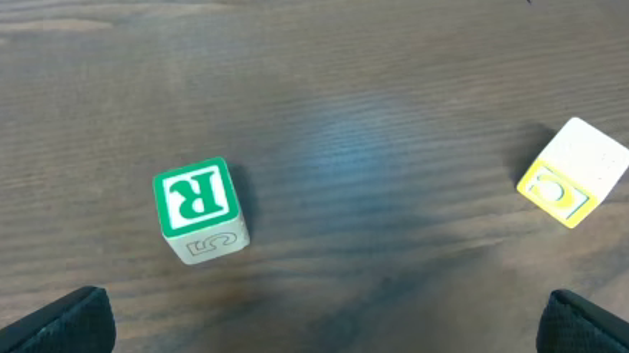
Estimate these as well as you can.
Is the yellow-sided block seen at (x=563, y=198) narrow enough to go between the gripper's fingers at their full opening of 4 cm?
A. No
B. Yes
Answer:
B
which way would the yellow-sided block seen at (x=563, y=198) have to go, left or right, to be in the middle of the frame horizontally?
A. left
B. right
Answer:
A
